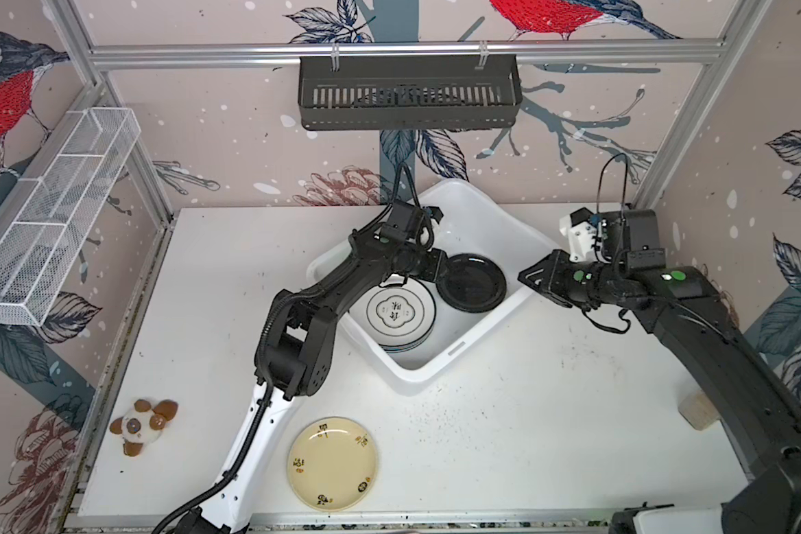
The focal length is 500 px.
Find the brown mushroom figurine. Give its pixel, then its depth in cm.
(139, 423), 86.3 cm
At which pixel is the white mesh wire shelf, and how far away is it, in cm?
(53, 204), 81.7 cm
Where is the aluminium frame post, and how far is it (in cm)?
(105, 100), 98.3 cm
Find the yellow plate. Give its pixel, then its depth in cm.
(332, 463), 85.1 cm
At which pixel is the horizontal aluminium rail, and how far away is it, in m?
(402, 54), 0.923 m
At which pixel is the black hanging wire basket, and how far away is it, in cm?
(337, 93), 95.6 cm
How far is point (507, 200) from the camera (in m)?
1.260
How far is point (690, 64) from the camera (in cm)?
97.9
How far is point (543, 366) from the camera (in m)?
0.969
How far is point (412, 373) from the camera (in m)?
0.805
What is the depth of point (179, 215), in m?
1.247
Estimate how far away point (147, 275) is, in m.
1.185
